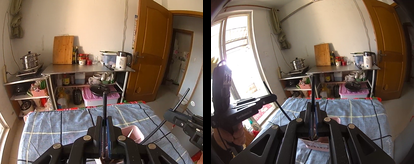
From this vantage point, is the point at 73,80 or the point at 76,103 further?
the point at 76,103

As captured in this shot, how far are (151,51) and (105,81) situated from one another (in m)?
0.900

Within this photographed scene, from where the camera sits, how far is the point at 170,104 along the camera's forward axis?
181.9 cm

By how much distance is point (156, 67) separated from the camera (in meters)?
1.536

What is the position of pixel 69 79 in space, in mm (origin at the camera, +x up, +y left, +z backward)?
(47, 499, -1465)

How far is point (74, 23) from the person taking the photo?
49.35 inches

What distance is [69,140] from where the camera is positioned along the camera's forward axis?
34.4 centimetres

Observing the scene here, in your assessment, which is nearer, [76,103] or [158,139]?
[158,139]

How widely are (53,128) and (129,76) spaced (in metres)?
1.301

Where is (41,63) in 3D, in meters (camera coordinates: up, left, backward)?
(0.310, 0.905, -1.256)

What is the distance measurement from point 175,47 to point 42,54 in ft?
12.521

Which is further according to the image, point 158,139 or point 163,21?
point 163,21

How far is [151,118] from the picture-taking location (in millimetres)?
491

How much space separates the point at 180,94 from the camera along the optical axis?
2173 millimetres

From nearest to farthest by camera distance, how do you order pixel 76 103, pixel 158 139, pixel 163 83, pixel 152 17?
1. pixel 158 139
2. pixel 152 17
3. pixel 76 103
4. pixel 163 83

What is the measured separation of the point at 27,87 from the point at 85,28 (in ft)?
3.947

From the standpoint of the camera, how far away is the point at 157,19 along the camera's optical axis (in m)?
1.126

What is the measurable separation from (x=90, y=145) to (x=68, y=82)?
148.4cm

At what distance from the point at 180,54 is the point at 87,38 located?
3.457m

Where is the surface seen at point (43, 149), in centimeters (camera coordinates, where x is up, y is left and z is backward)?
(-27.0, 24.9, -27.4)

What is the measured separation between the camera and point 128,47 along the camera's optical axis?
1.628m

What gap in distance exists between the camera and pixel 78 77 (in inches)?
58.20

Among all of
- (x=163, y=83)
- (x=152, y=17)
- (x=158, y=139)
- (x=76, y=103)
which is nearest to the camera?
(x=158, y=139)
